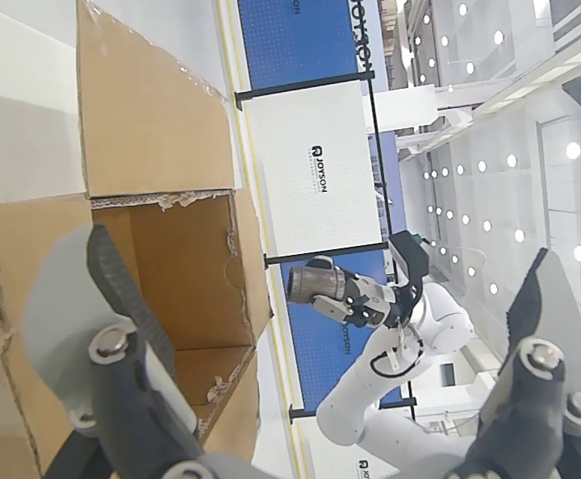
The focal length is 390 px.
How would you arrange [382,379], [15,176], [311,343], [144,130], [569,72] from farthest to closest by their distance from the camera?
[569,72] > [311,343] > [382,379] > [15,176] > [144,130]

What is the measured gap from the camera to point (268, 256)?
3424mm

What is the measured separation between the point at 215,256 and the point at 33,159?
23.7 centimetres

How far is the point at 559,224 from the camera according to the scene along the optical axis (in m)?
5.013

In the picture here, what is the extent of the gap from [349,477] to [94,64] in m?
4.221

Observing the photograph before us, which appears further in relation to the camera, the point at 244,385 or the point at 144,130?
the point at 244,385

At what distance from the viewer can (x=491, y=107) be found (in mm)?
5600

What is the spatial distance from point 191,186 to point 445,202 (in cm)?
757.0

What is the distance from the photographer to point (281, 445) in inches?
134.00

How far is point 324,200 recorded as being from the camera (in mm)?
3193

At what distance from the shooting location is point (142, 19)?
193.8 cm

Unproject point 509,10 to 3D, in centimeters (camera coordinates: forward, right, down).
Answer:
(497.6, 306.6, -324.8)

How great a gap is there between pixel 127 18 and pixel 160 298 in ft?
5.684

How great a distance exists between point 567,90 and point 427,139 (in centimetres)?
249.1

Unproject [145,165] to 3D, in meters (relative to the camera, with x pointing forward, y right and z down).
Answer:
(0.303, -0.109, -0.056)

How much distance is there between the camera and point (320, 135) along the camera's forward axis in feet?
10.191

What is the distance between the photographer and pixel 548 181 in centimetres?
511.6

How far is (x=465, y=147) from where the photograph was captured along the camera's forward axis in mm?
6958

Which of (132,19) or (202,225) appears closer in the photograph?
(202,225)

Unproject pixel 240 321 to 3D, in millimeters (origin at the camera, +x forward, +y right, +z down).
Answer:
(567, -71, 117)

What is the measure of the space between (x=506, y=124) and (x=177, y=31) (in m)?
5.505

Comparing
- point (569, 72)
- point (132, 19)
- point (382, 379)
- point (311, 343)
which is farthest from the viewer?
point (569, 72)

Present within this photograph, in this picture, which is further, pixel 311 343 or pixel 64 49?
pixel 311 343
